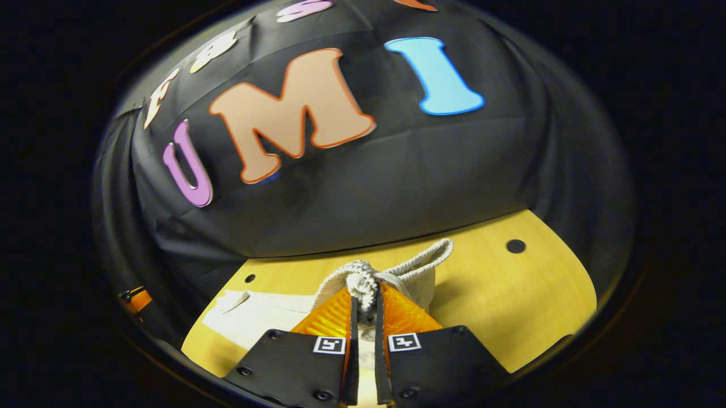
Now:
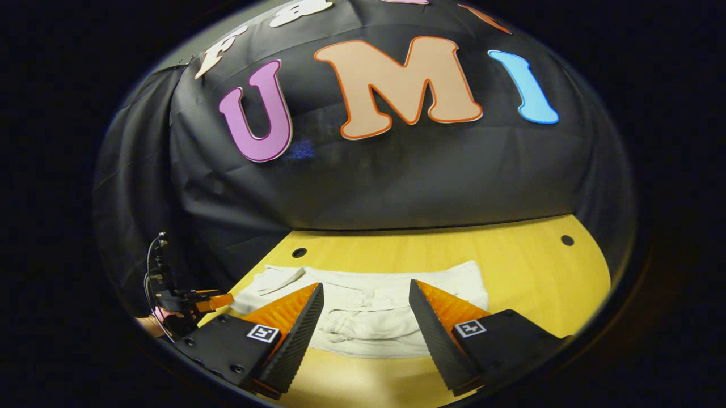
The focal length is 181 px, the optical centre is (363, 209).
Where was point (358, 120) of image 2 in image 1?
[251, 166]
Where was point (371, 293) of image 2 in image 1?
[294, 315]
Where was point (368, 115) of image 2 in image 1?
[258, 159]
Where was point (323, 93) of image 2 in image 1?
[225, 142]
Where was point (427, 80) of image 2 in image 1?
[305, 107]
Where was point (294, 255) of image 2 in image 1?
[246, 280]
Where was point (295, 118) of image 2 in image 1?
[211, 168]
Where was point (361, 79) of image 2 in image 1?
[246, 125]
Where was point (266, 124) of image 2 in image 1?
[194, 176]
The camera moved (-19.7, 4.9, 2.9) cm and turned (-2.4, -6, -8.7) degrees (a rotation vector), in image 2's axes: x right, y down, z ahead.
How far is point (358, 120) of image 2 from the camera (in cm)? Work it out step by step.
Same point in image 1: (251, 166)
Lens distortion: too large to triangulate
Depth ≈ 36.9 cm
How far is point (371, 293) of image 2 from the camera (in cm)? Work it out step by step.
Same point in image 1: (294, 315)
Lens distortion: too large to triangulate
Depth ≈ 36.6 cm
